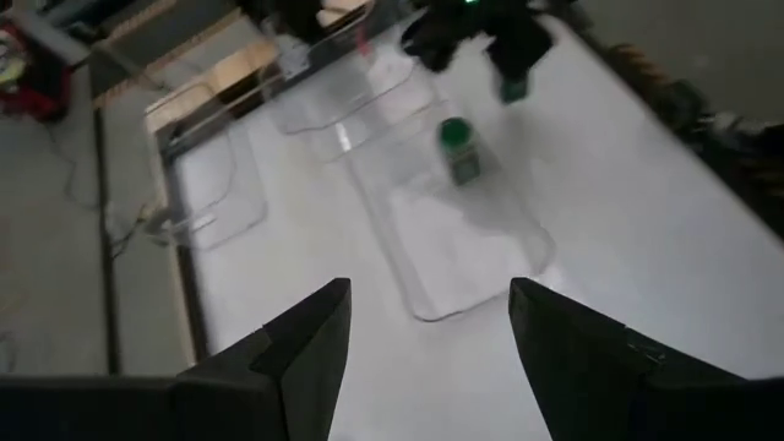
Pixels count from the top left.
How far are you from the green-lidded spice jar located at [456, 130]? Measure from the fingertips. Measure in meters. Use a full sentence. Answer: The straight-line distance between the gripper tips and the green-lidded spice jar located at [456, 130] is 0.404 meters.
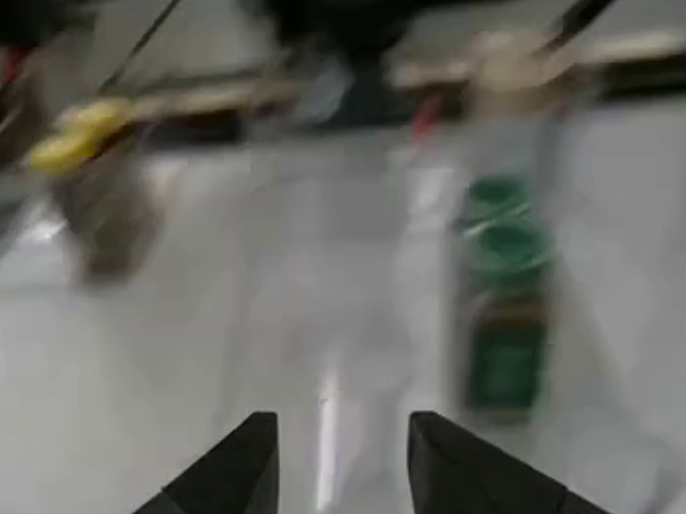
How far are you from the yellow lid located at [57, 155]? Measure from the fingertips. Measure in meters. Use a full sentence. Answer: The straight-line distance between the gripper tips and the yellow lid located at [57, 155] is 0.439 meters.
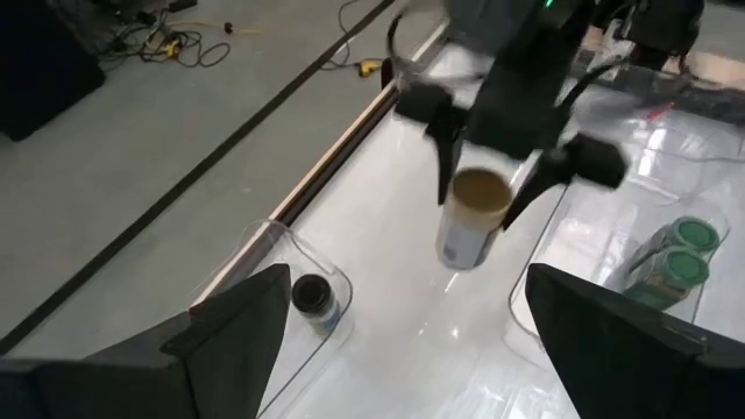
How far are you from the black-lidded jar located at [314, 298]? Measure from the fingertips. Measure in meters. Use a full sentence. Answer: The straight-line distance between the gripper tips and the black-lidded jar located at [314, 298] is 0.314 meters.
